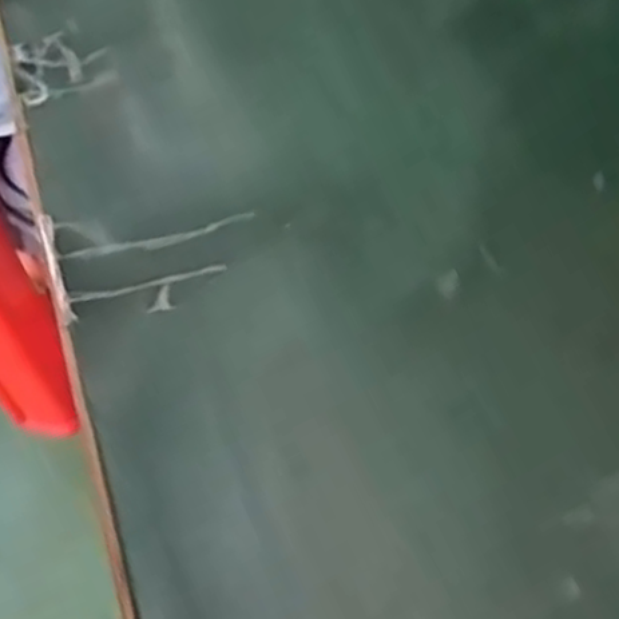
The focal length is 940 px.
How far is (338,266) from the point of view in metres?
0.335

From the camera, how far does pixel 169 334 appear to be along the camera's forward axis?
0.323 m

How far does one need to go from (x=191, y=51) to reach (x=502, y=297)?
0.569 feet

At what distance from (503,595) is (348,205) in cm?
15.4

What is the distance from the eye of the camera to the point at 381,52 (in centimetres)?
43.3

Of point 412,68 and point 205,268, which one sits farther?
point 412,68

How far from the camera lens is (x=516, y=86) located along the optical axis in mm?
442

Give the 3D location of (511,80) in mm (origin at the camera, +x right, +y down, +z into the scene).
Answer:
(95, -107, 442)

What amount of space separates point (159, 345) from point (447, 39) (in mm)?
213

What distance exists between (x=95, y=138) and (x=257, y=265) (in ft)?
0.353

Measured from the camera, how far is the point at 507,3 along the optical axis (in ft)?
1.416

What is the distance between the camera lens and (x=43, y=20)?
1.329ft

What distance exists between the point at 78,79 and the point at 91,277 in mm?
98

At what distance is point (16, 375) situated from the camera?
3.620 feet

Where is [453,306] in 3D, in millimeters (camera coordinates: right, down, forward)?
(50, -1, 325)

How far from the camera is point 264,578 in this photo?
10.97 inches

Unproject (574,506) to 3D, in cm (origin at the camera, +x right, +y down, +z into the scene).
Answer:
(8.3, 6.1, 28.6)

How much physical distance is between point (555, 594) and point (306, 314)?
0.123 metres

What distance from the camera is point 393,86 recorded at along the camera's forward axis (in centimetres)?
43.7
